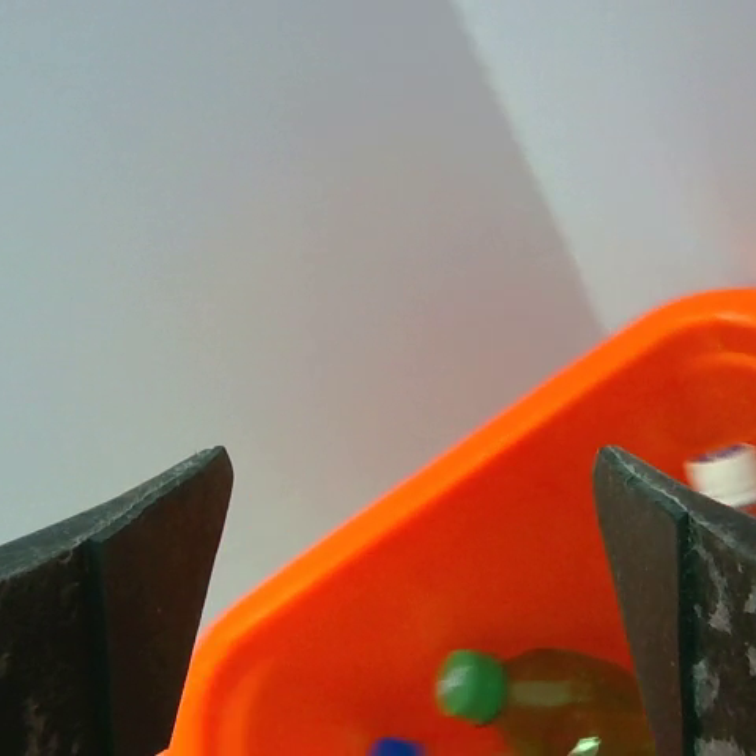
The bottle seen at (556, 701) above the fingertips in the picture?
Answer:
no
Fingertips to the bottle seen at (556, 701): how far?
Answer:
~0.206m
